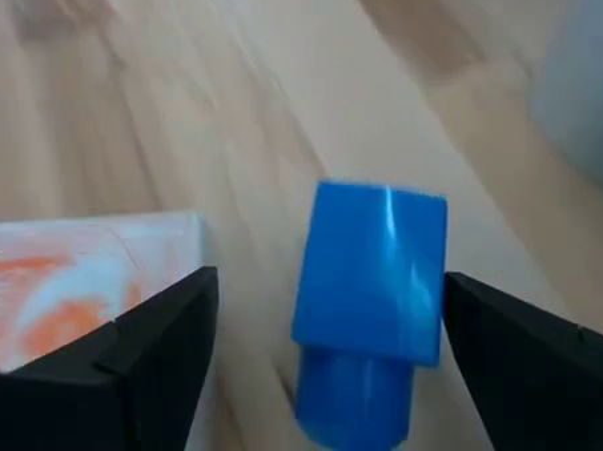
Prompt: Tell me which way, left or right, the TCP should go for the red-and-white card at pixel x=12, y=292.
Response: Going by the photo, left.

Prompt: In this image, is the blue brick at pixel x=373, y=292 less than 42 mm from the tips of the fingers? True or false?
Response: True

